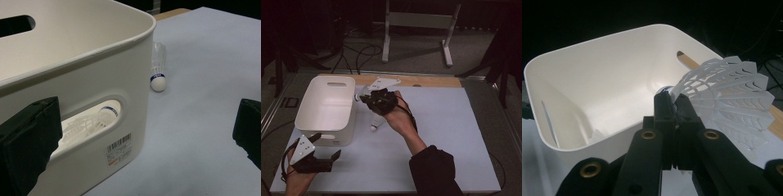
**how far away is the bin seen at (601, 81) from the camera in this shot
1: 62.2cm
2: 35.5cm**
2

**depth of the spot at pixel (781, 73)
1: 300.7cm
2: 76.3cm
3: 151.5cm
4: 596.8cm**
3

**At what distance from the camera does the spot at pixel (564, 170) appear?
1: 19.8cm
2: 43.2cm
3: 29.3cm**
3

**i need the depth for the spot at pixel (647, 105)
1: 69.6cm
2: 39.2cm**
2

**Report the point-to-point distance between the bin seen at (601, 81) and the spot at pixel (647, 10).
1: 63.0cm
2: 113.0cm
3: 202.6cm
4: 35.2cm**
2

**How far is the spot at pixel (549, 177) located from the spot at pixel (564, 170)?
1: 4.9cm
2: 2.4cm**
2

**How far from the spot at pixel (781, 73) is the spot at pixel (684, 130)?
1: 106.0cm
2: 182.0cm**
2

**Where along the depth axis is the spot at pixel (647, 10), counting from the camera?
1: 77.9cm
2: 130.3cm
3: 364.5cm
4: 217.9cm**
2

